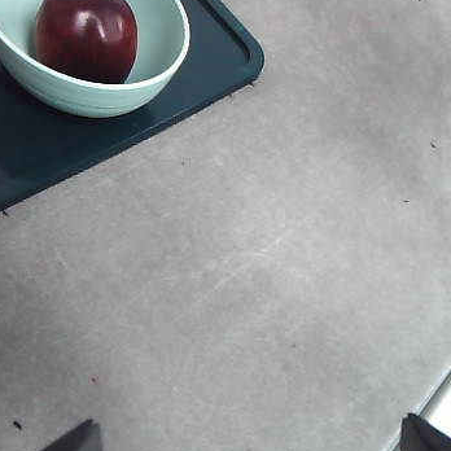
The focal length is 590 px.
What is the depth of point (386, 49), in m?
0.53
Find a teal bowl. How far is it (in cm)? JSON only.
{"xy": [8, 3], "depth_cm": 35.4}
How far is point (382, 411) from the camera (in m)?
0.38
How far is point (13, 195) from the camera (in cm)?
33.9
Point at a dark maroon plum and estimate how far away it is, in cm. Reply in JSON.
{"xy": [86, 26], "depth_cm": 34.1}
